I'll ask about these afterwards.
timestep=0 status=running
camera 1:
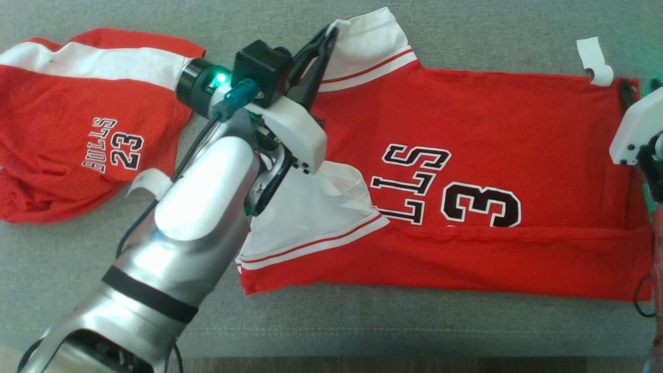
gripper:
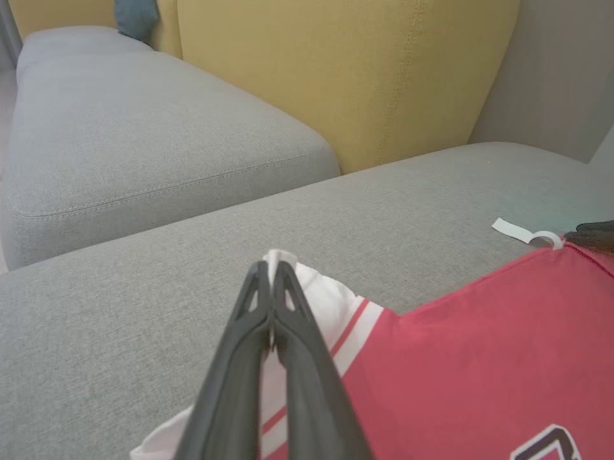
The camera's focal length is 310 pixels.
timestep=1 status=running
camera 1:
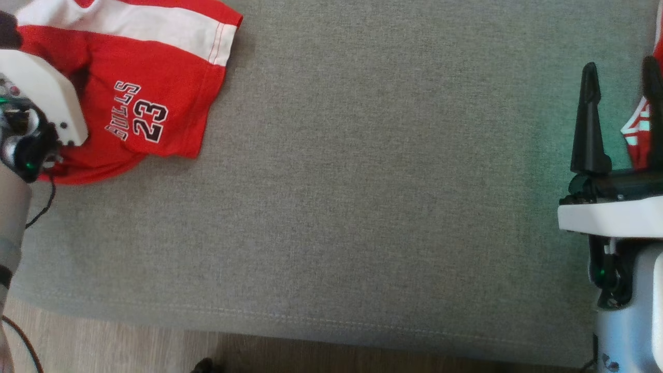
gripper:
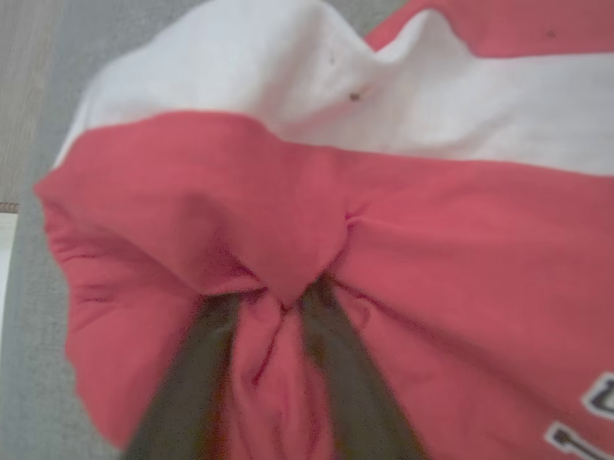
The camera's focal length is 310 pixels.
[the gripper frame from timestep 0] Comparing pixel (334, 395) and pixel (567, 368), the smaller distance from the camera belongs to pixel (334, 395).
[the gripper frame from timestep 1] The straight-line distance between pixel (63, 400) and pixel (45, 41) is 71cm.
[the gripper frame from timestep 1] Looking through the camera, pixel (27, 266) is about 11cm away.
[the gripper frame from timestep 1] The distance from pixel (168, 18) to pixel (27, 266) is 12cm.
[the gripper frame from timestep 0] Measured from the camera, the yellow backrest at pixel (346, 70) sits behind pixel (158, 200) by 17cm.
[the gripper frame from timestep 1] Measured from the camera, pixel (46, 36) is 52cm away.
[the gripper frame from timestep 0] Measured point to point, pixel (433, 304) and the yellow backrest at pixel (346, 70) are 50cm apart.
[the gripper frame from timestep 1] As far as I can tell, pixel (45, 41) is 52cm from the camera.
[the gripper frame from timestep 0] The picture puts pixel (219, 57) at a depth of 99cm.
